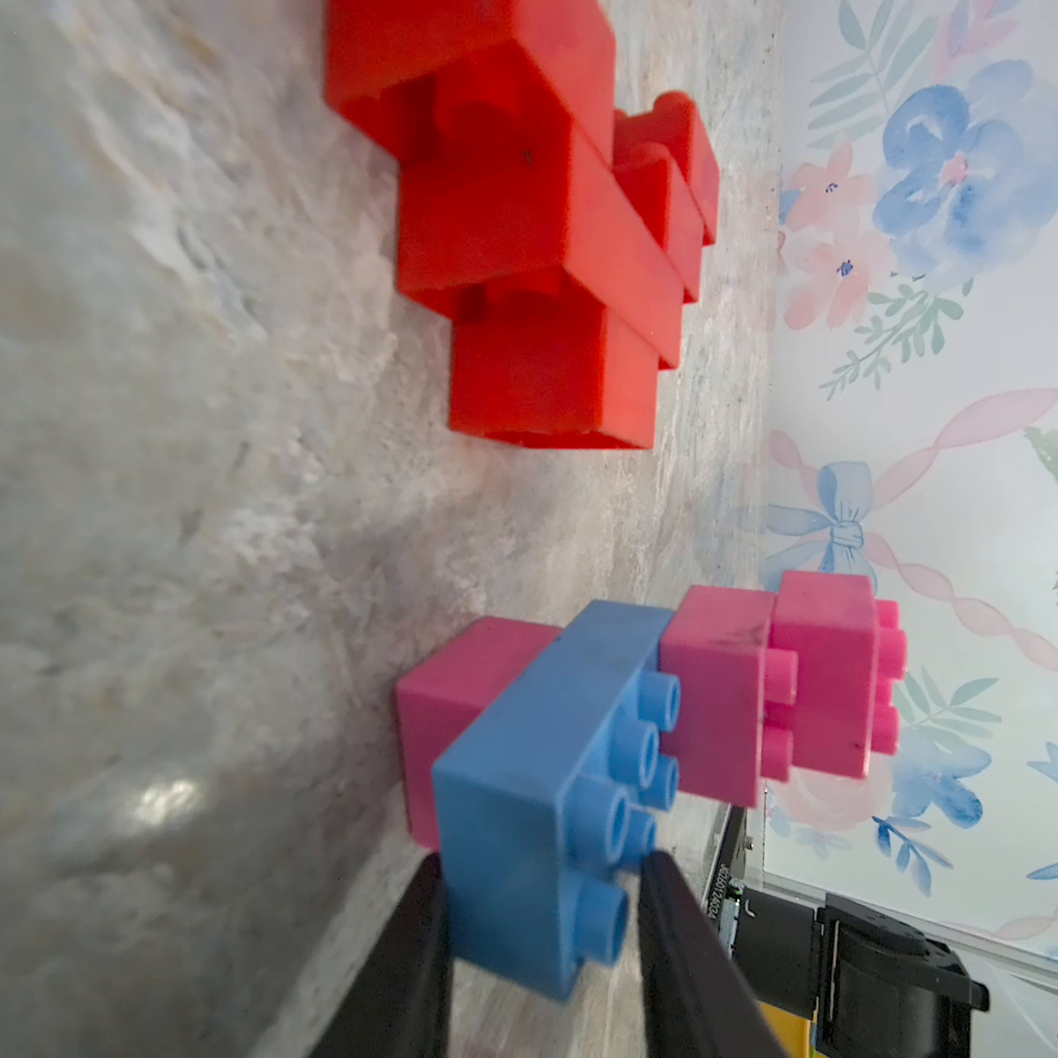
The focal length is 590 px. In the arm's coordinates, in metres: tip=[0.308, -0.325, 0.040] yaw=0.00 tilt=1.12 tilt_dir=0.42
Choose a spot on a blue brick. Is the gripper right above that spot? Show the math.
Blue brick: pixel (535, 826)
Going straight down, the gripper lands at: (427, 832)
Offset right in the picture ≈ -0.019 m, after correcting for the viewing angle (in raw pixels, the point is right of the landing spot)
Offset up in the picture ≈ 0.020 m
Picture right, in the arm's axes = (cos(yaw), sin(yaw)) = (cos(0.00), sin(0.00)) = (1.000, 0.000)
Picture up, in the arm's axes = (-sin(yaw), cos(yaw)) = (0.000, 1.000)
Move = offset right * picture right + offset up * picture up = -0.019 * (1.000, 0.000) + 0.020 * (0.000, 1.000) = (-0.019, 0.020) m
Target = tip + move = (0.308, -0.325) + (-0.019, 0.020) = (0.289, -0.305) m
Distance to move = sqrt((-0.019)^2 + 0.020^2) = 0.028 m
Lined up (within 0.02 m)? 0.028 >= 0.02, so no
